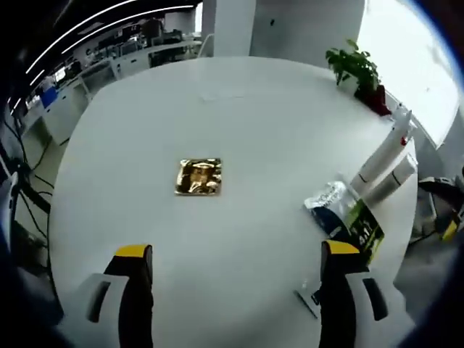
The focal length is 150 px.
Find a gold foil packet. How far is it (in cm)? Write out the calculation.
Pixel: (200, 175)
Edges: (177, 177), (221, 177)
Span in the image = 221 − 177 = 44 px
Real span ≈ 6.4 cm
Depth = focal length × real span ÷ span in the image = 150 × 6.4 ÷ 44 = 21.8 cm
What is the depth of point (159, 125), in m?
0.285
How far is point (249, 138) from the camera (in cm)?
27.4
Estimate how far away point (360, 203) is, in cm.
20.1
